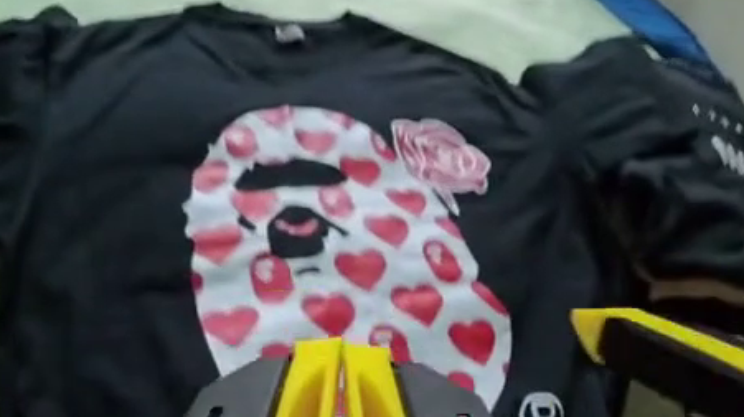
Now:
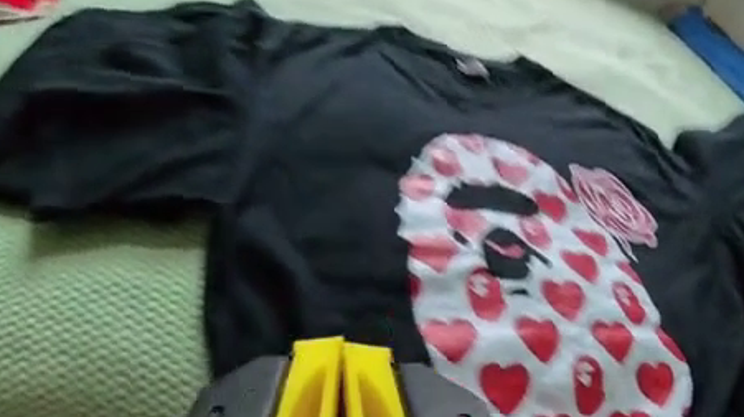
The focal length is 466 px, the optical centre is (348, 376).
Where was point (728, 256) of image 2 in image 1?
[573, 192]
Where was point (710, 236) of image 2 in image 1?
[554, 172]
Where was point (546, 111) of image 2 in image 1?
[372, 67]
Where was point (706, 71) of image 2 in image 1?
[588, 0]
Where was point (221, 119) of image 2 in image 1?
[9, 149]
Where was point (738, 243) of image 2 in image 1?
[585, 177]
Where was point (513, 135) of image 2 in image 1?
[328, 100]
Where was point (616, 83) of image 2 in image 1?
[467, 24]
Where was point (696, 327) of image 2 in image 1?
[527, 274]
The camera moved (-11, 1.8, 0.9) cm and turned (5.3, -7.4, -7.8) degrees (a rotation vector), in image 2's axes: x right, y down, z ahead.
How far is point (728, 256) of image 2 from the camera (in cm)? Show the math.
Match in image 1: (573, 192)
Lens distortion: too large to triangulate
Depth ≈ 41.2 cm
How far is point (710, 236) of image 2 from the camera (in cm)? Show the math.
Match in image 1: (554, 172)
Lens distortion: too large to triangulate
Depth ≈ 42.7 cm
